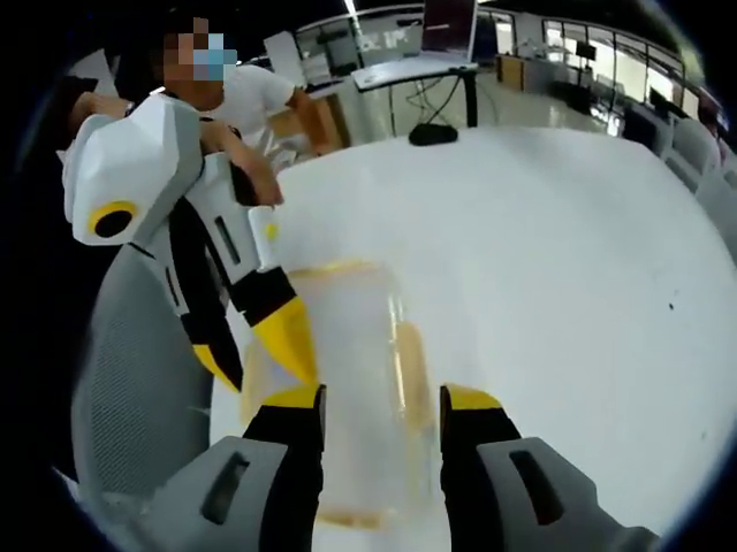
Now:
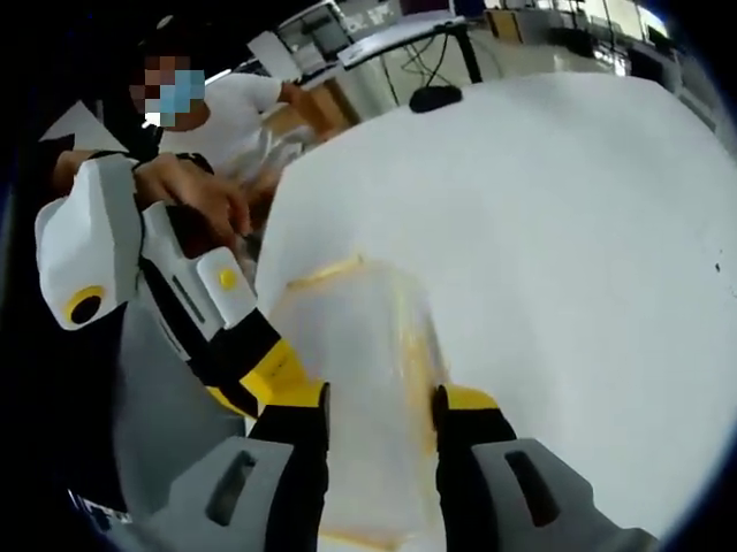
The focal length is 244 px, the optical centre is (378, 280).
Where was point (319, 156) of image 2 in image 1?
[319, 166]
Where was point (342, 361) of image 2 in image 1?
[324, 349]
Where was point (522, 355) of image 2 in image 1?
[489, 354]
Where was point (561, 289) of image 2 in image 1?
[524, 304]
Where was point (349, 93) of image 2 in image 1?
[346, 113]
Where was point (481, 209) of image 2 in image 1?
[463, 235]
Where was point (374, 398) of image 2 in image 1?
[353, 384]
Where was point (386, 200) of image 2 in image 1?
[379, 216]
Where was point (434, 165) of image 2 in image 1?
[426, 193]
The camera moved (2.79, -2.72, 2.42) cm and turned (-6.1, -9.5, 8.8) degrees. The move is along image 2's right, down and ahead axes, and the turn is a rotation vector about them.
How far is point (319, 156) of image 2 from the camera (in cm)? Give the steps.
Match in image 1: (319, 166)
Lens distortion: too large to triangulate
Depth by eye: about 42.2 cm
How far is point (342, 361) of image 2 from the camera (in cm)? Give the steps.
Match in image 1: (324, 349)
Lens distortion: small
With the camera's turn undone = (324, 349) rotated by (6.1, 9.5, -8.8) degrees = (375, 325)
Parallax in y = 325 - 361 = -36 px
Pixels from centre = 325 - 280 = 45 px
Depth = (focal length * move down - pixels from centre * move ahead) / parallax = (244 * (-2.72) - 45 * 2.42) / (-36) = (-663.68 - 108.9) / (-36) = -772.58 / (-36) = 21.5 cm
